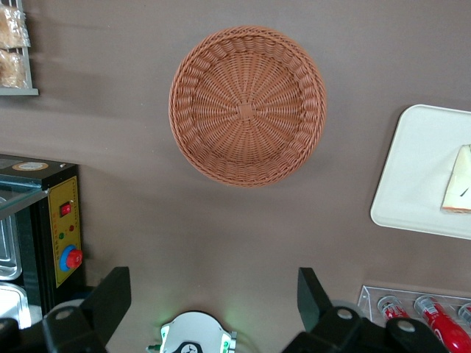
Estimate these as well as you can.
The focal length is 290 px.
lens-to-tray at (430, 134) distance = 57.6 cm
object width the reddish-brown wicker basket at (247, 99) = 28.9 cm
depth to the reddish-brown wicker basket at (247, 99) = 56.6 cm
